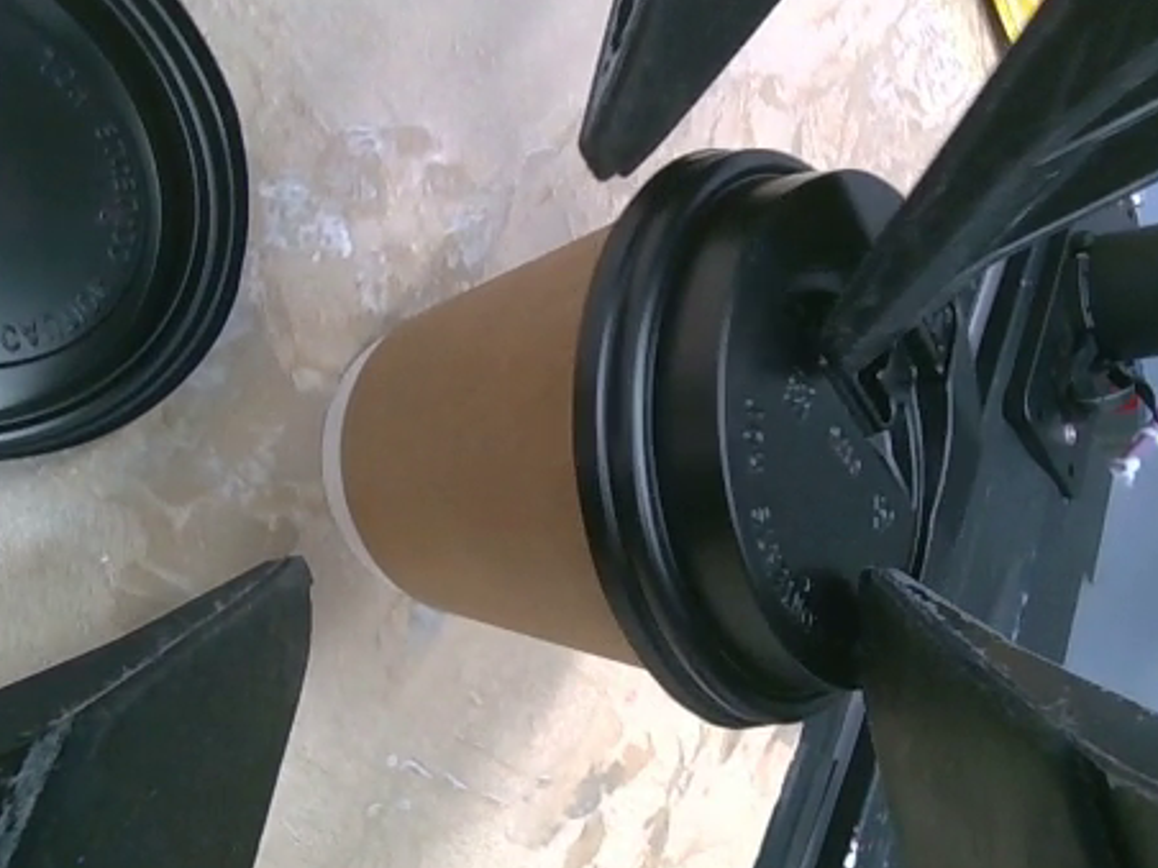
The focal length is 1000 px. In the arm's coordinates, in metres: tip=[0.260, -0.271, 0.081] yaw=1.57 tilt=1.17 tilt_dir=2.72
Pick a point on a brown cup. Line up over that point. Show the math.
Brown cup: at (449, 426)
Where the gripper would land: (578, 587)
Error right in the image: about -0.009 m
Error up in the image: about 0.025 m
Image right, in the arm's axes = (cos(yaw), sin(yaw)) = (cos(1.57), sin(1.57)) = (0.001, 1.000)
Image up, in the arm's axes = (-sin(yaw), cos(yaw)) = (-1.000, 0.001)
Move = error right * image right + error up * image up = -0.009 * (0.001, 1.000) + 0.025 * (-1.000, 0.001) = (-0.025, -0.009) m
New position = tip + move = (0.260, -0.271) + (-0.025, -0.009) = (0.235, -0.280) m
Distance to move = sqrt((-0.025)^2 + (-0.009)^2) = 0.027 m
Lined up already (within 0.02 m)? 0.027 >= 0.02, so no
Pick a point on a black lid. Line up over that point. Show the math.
Black lid: at (21, 165)
Where the gripper would land: (578, 587)
Error right in the image: about -0.064 m
Error up in the image: about 0.067 m
Image right, in the arm's axes = (cos(yaw), sin(yaw)) = (cos(1.57), sin(1.57)) = (0.001, 1.000)
Image up, in the arm's axes = (-sin(yaw), cos(yaw)) = (-1.000, 0.001)
Move = error right * image right + error up * image up = -0.064 * (0.001, 1.000) + 0.067 * (-1.000, 0.001) = (-0.067, -0.064) m
New position = tip + move = (0.260, -0.271) + (-0.067, -0.064) = (0.193, -0.335) m
Distance to move = sqrt((-0.067)^2 + (-0.064)^2) = 0.093 m
Lined up already (within 0.02 m)? 0.093 >= 0.02, so no
